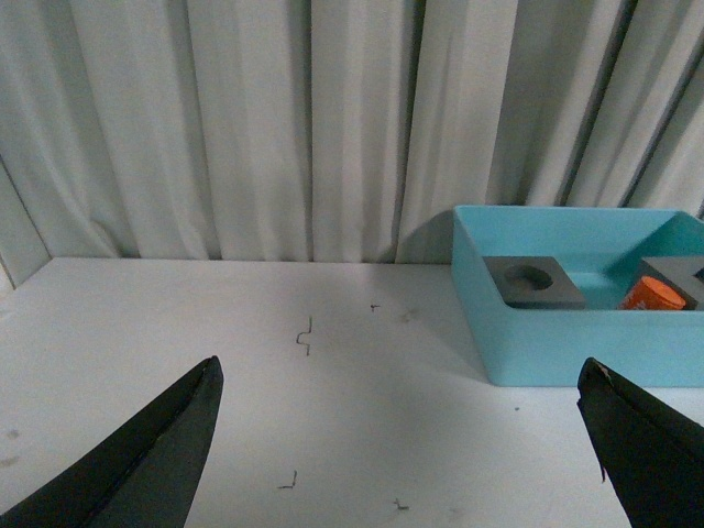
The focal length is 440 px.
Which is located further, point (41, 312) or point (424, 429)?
point (41, 312)

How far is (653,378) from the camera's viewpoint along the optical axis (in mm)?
441

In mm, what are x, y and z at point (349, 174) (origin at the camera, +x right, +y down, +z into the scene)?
(-3, -123, 563)

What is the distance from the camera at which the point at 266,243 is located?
0.632m

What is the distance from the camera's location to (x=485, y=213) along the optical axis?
1.917ft

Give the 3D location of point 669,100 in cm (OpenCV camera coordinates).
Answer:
(38.1, -20.4, 52.2)

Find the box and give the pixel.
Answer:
(550, 337)

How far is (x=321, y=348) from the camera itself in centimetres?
49.5

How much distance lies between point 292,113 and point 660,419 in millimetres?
515

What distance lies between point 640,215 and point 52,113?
76.0cm

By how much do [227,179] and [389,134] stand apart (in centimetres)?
21.6

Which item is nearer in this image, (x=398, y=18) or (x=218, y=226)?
(x=398, y=18)

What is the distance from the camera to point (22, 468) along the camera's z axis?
14.27 inches

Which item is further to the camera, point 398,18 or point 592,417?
point 398,18

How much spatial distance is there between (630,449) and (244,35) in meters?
0.512

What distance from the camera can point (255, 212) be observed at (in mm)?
601

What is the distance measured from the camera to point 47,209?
23.45 inches

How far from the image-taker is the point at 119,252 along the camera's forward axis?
65.1cm
